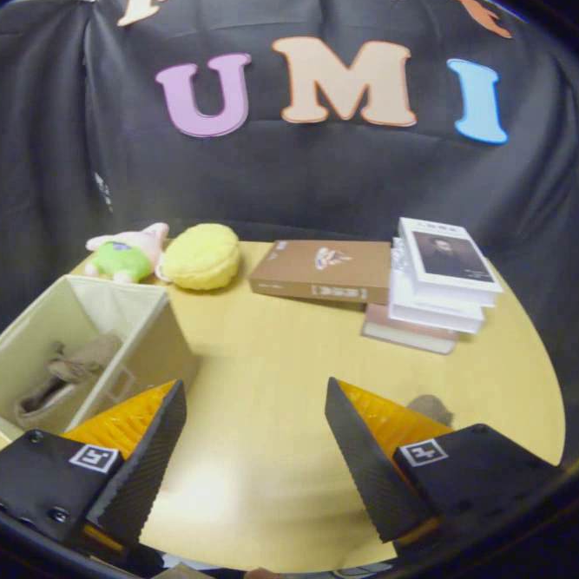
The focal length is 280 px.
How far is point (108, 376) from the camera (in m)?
0.214
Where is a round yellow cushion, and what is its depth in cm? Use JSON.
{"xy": [201, 254], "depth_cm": 52.3}
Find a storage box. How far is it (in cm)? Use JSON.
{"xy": [130, 301], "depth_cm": 34.5}
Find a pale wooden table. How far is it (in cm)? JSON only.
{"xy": [286, 362], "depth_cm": 40.3}
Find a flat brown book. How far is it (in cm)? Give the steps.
Position in the image: (325, 270)
Edge pixels: (253, 270), (389, 273)
Size in pixels = sqrt((389 - 253)^2 + (273 - 270)^2) = 136 px
Physical size ≈ 25.5 cm
Depth = focal length * physical size / size in pixels = 280 * 25.5 / 136 = 52.5 cm
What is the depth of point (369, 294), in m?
0.445
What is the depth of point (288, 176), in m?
0.757
